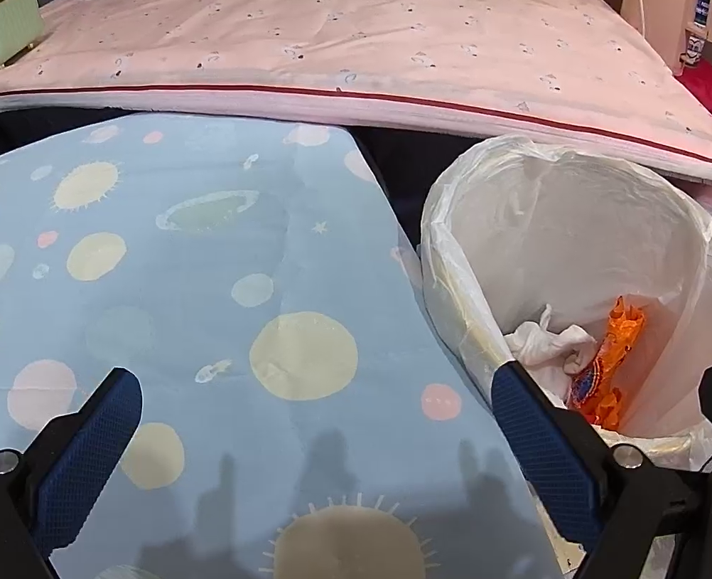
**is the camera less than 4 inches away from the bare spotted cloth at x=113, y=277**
nope

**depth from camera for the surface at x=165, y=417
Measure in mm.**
about 193 millimeters

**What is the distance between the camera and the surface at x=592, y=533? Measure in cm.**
about 5.9 centimeters

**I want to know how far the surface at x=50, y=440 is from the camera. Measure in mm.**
about 65 millimeters

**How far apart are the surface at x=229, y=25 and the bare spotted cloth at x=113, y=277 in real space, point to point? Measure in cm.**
about 37.6 centimeters

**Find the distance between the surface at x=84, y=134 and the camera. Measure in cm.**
about 35.8 centimeters

